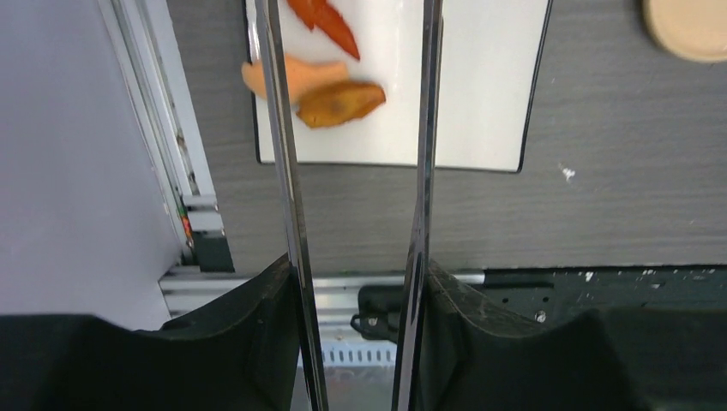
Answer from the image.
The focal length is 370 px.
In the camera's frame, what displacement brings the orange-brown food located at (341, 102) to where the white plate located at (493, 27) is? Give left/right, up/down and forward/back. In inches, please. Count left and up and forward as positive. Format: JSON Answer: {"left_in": -4.3, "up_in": 2.0, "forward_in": -0.6}
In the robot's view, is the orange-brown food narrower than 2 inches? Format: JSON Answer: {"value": true}
